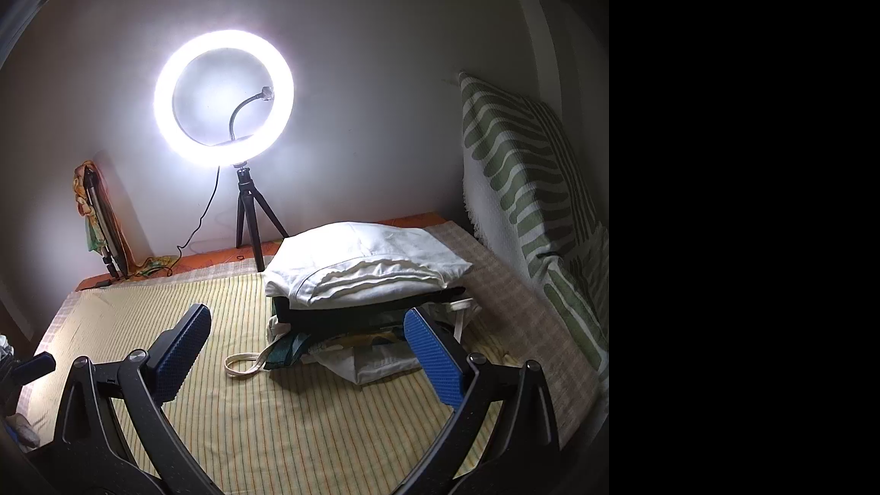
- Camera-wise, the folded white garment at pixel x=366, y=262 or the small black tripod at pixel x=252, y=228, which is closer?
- the folded white garment
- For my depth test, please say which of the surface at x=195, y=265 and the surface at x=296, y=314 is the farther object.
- the surface at x=195, y=265
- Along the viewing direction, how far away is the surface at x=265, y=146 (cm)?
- 39.2 cm
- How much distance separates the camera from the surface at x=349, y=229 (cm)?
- 38.6 cm
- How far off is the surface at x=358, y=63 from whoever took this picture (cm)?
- 37.7 cm
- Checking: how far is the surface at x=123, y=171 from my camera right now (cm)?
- 42.1 cm
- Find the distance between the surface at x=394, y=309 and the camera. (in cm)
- 26.5 cm
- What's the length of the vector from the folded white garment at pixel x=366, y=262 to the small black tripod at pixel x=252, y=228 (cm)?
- 25.6 cm
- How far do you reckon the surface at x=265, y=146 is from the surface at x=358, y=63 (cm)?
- 27.8 cm
